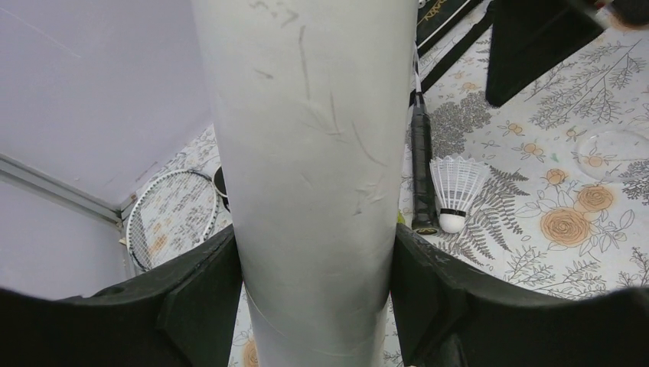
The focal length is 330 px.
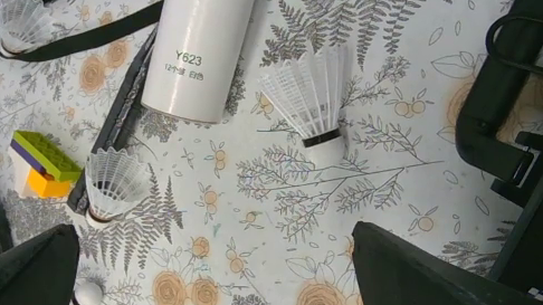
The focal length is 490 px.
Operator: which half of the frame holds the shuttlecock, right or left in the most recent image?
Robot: left
